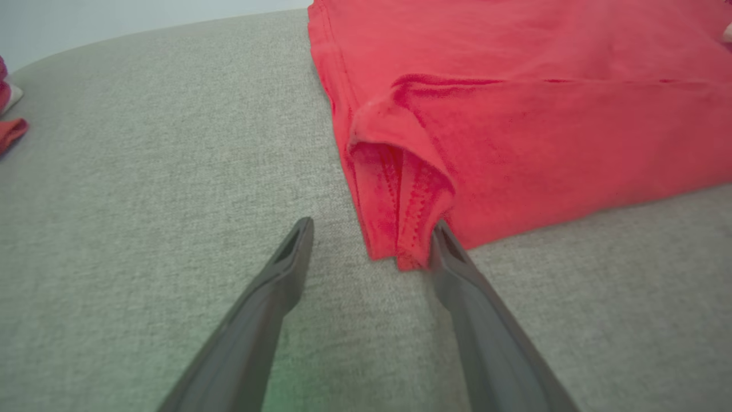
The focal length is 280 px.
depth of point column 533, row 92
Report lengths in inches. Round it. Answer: Around 5 inches.
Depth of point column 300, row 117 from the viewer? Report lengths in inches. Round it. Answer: Around 6 inches.
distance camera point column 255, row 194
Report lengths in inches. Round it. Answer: 5 inches, roughly.
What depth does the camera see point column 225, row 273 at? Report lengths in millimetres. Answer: About 99 millimetres from the camera.
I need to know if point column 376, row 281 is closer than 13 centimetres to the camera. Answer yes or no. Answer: Yes
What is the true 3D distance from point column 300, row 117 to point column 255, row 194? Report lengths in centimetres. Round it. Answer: Roughly 5 centimetres in a straight line.
